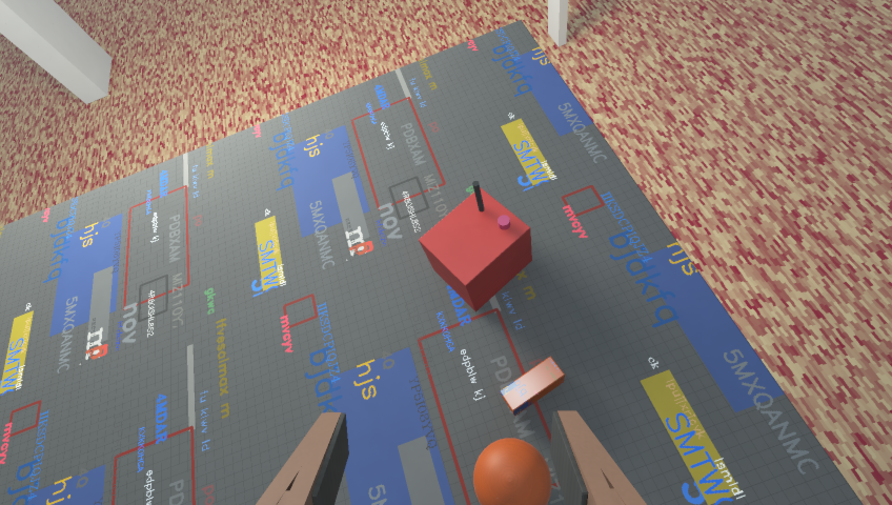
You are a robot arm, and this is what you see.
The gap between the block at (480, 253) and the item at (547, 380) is 9.1 cm.
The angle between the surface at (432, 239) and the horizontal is 0 degrees.
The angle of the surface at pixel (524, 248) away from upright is 0 degrees.
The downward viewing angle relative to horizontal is 60 degrees.
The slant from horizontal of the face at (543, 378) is 0 degrees.
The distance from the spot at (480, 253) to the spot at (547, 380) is 13.6 cm.
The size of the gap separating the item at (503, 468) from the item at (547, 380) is 2.3 cm.
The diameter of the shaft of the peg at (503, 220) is 1.2 cm.
